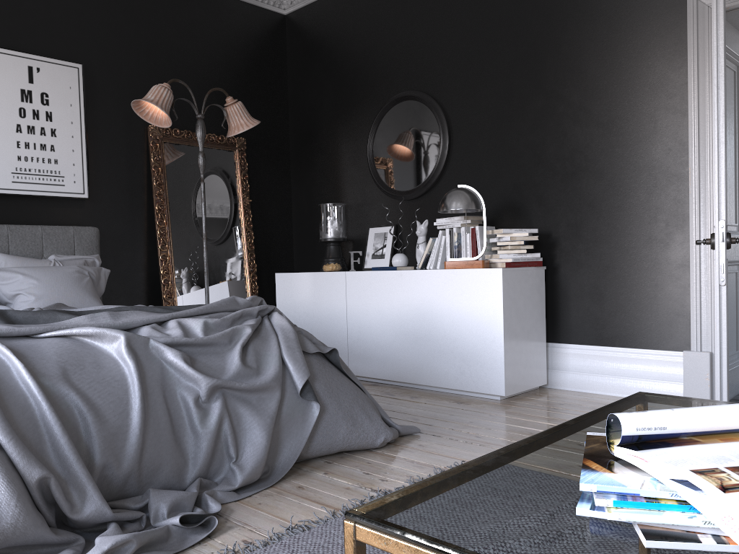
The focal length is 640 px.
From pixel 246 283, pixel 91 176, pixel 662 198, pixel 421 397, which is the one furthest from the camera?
pixel 246 283

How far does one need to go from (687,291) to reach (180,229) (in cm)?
402

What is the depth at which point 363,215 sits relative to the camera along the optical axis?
233 inches

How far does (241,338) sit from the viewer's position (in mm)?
2977

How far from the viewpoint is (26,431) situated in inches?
85.5

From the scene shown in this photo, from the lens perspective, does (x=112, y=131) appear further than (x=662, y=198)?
Yes

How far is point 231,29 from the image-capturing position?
6.10 metres

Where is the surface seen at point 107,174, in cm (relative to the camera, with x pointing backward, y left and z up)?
(-525, 215, 95)

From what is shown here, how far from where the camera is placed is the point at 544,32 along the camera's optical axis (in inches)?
180

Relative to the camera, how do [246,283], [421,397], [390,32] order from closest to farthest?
[421,397]
[390,32]
[246,283]

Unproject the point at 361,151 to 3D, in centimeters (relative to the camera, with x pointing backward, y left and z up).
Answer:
(-591, 8, 127)

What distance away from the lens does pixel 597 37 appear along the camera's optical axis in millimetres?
4308

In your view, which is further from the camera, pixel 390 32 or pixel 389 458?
pixel 390 32

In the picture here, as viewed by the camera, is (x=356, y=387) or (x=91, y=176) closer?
(x=356, y=387)

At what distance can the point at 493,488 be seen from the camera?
1007mm

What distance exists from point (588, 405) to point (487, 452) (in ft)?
4.12

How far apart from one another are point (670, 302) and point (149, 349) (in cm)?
315

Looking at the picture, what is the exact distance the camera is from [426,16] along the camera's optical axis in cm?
530

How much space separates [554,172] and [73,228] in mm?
3630

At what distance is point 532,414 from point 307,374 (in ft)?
5.14

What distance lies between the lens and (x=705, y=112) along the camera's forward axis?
3.86 m

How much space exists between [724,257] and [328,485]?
80.4 inches

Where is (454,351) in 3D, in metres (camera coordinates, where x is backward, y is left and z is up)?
(-4.45, -0.59, -0.43)
